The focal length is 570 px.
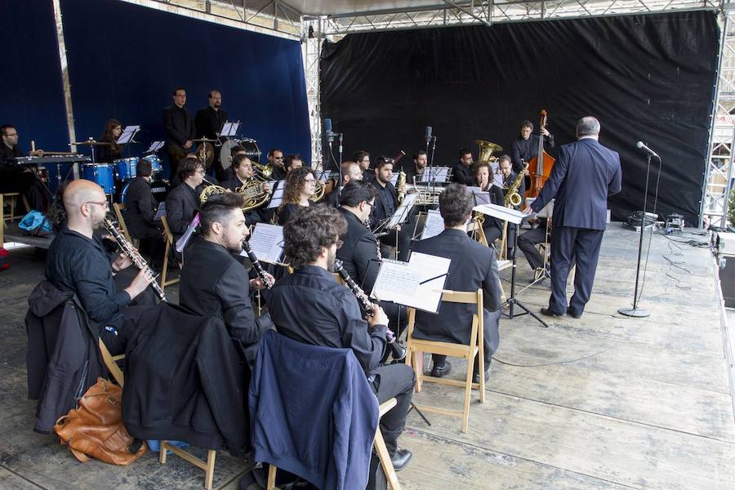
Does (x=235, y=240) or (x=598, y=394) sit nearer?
(x=235, y=240)

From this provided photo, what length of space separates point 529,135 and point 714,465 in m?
6.98

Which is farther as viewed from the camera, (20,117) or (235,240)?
(20,117)

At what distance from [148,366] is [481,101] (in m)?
10.0

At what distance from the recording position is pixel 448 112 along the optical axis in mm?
11766

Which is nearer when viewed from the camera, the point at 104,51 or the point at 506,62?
the point at 104,51

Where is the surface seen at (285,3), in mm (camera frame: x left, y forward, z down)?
(1682, 11641, -4947)

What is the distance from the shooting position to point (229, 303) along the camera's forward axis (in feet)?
8.82

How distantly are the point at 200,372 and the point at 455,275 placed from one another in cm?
158

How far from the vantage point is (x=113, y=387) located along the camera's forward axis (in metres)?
2.90

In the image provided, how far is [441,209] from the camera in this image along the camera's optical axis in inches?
137

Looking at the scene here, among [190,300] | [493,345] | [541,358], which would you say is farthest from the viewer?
[541,358]

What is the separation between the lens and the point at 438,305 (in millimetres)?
2895

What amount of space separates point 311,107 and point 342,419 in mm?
12688

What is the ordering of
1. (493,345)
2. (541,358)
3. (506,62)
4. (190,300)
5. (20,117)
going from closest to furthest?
1. (190,300)
2. (493,345)
3. (541,358)
4. (20,117)
5. (506,62)

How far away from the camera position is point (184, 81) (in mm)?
10555

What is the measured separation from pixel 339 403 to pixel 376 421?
19cm

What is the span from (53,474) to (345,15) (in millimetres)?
11229

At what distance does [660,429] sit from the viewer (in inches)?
129

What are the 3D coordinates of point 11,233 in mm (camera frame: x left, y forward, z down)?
(4367, 6957, -135)

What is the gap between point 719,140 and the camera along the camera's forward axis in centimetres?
1236

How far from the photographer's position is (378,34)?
12.4 metres

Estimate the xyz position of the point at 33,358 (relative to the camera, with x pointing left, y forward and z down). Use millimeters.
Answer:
(1741, 2957, 593)
